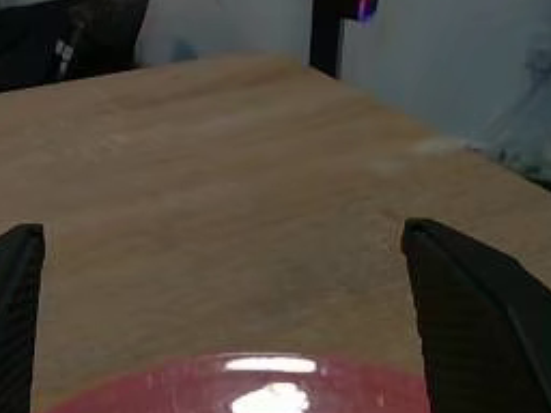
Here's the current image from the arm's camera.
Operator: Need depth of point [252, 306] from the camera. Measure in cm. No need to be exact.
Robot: 36
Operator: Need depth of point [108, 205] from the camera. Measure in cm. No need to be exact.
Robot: 43
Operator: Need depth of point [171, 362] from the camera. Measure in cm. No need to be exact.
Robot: 32
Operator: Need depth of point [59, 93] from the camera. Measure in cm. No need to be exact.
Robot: 57
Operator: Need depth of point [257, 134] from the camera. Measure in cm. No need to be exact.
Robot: 52
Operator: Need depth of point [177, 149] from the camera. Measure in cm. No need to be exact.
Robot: 50
